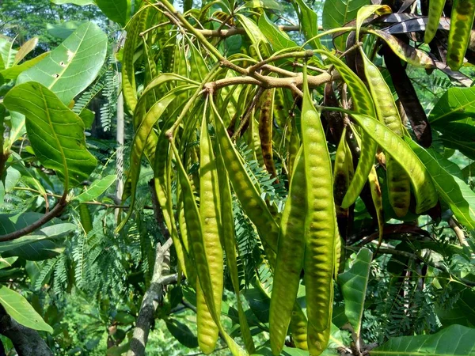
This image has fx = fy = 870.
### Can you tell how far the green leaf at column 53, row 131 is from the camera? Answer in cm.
73.4cm

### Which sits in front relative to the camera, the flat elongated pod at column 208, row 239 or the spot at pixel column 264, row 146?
the flat elongated pod at column 208, row 239

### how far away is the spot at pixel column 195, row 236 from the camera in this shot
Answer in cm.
61.3cm

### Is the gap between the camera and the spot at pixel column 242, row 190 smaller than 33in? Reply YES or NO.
YES

